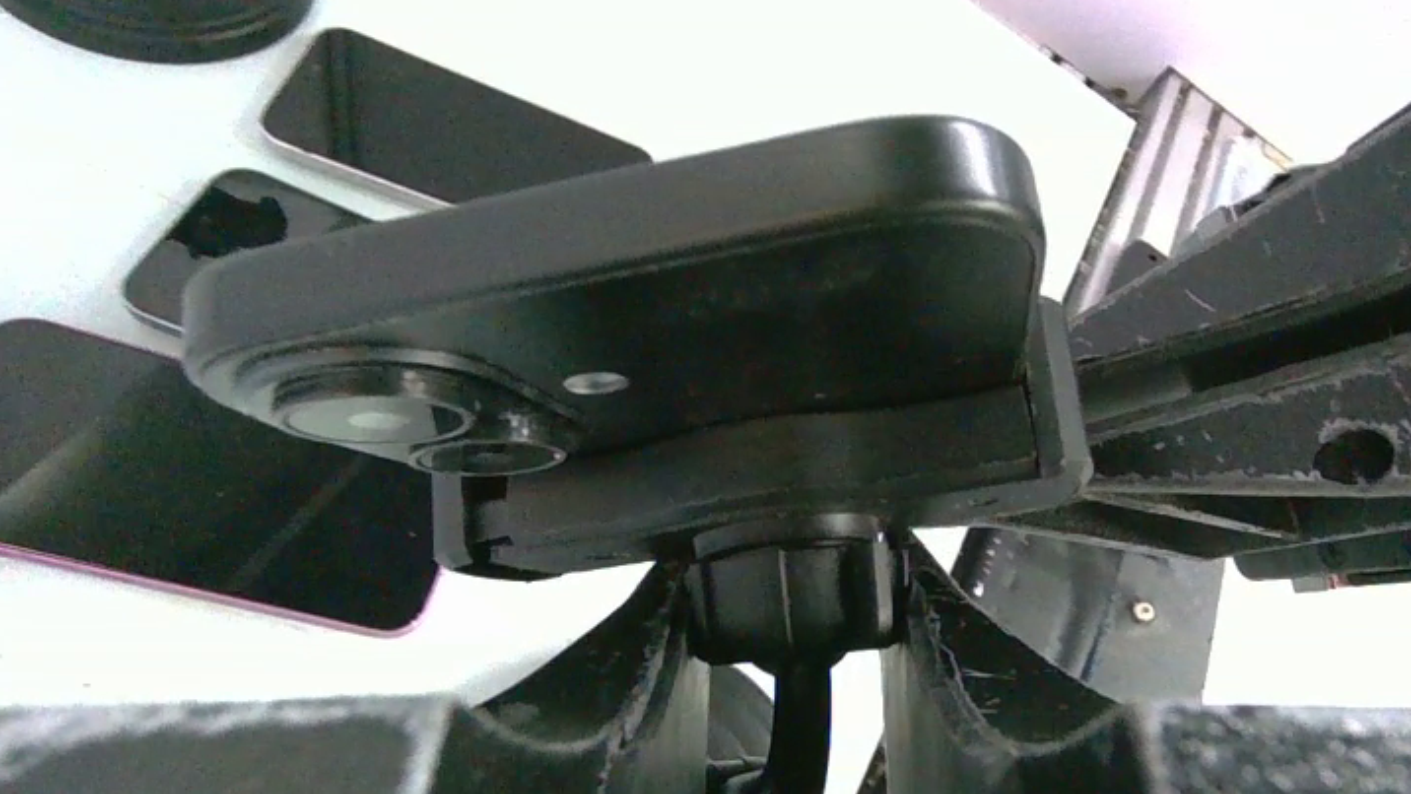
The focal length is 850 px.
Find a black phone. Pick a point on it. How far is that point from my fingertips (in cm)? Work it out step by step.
Where the fingertips would meet: pixel (808, 542), depth: about 14.9 cm
Black phone: pixel (249, 211), depth: about 30.3 cm
Ahead = object depth - fingertip depth = 30.3 - 14.9 = 15.4 cm
Right of the fingertips: about -20.4 cm
Down from the fingertips: about -10.1 cm
Distance = sqrt(ahead^2 + right^2 + down^2) = sqrt(15.4^2 + (-20.4)^2 + (-10.1)^2) = 27.5 cm
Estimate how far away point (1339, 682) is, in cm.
41.4
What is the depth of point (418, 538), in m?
0.278
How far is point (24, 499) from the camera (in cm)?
24.1
